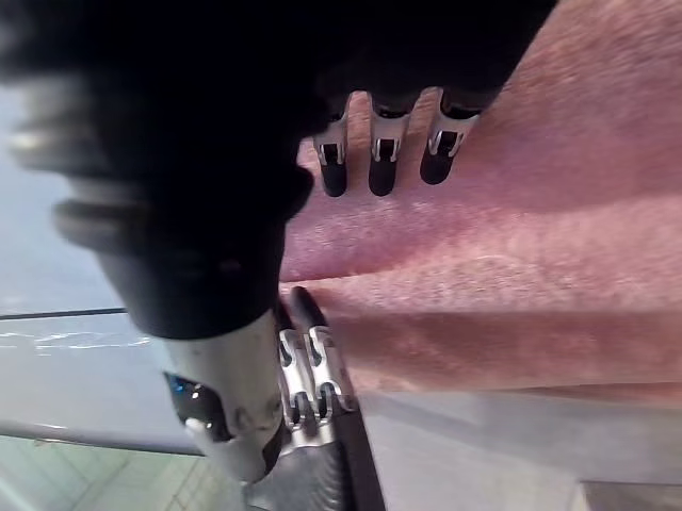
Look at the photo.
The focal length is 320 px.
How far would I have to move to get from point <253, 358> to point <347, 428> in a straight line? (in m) 0.053 m
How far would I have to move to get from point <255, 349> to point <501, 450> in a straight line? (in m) 0.300 m
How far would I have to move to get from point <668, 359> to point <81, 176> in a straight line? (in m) 0.277 m
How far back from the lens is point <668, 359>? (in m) 0.183 m
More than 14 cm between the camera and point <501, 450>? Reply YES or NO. YES
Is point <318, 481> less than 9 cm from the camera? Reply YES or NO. NO
